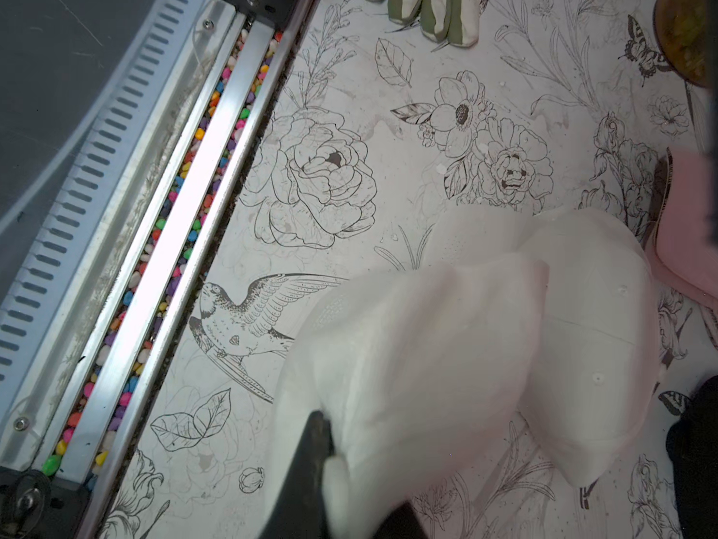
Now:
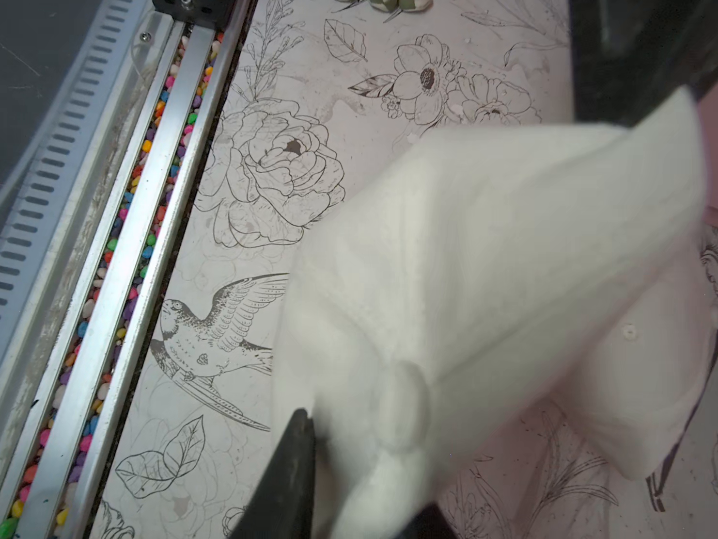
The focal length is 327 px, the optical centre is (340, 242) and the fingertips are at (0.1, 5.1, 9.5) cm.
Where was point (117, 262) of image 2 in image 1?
[164, 241]
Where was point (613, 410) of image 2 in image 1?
[572, 433]
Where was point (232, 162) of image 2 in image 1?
[278, 164]
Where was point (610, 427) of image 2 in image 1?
[566, 445]
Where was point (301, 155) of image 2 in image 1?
[340, 167]
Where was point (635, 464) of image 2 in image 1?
[578, 475]
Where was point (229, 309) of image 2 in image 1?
[262, 299]
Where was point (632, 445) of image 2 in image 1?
[580, 462]
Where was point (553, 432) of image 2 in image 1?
[515, 439]
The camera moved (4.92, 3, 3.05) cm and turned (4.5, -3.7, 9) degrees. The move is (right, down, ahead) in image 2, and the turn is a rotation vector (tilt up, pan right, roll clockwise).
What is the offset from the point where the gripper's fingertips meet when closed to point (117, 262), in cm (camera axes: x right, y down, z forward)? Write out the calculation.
Same point in image 1: (164, 241)
Lens distortion: small
With the camera's turn undone = (164, 241) rotated by (-4.5, 3.7, -9) degrees = (193, 292)
Parallax in x = 193 − 117 = 76 px
Pixels from centre = 193 − 340 = -147 px
Depth = (focal length × move right − pixels from centre × move ahead) ÷ parallax = (327 × 4.92 − (-147) × 3.05) ÷ 76 = (1608.84 − (-448.35)) ÷ 76 = 2057.19 ÷ 76 = 27.1 cm
Right of the camera ≈ -18.5 cm
Down from the camera ≈ 1.5 cm
Offset = (right, down, depth) − fingertips = (-18.5, 1.5, 27.1) − (0.1, 5.1, 9.5) = (-18.6, -3.6, 17.6) cm
Between the fingers? no
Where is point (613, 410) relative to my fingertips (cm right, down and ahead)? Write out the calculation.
Same point in image 1: (572, 433)
Lens distortion: small, but non-square pixels can throw off triangulation
Depth by eye ≈ 18.8 cm
Right of the camera ≈ 15.8 cm
Down from the camera ≈ 9.0 cm
Offset = (right, down, depth) − fingertips = (15.8, 9.0, 18.8) − (0.1, 5.1, 9.5) = (15.7, 3.9, 9.3) cm
Between the fingers? no
